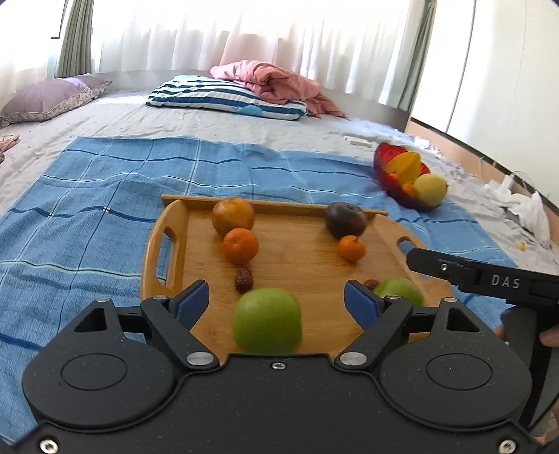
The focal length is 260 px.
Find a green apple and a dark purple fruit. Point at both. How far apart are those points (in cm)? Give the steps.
Green apple: pixel (266, 316), depth ≈ 17.7 cm
Dark purple fruit: pixel (346, 219), depth ≈ 35.1 cm
Offset across the image ≈ 12.3 cm
Depth offset = 35.1 − 17.7 = 17.4 cm
Total distance = √(offset across the image² + depth offset²) = √(12.3² + 17.4²) = 21.3 cm
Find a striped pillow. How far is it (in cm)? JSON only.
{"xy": [195, 92], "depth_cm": 97.1}
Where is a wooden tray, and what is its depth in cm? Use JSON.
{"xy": [297, 259], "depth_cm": 31.9}
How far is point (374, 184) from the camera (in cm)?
60.6
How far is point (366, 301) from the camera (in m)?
0.113
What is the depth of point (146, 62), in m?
1.211
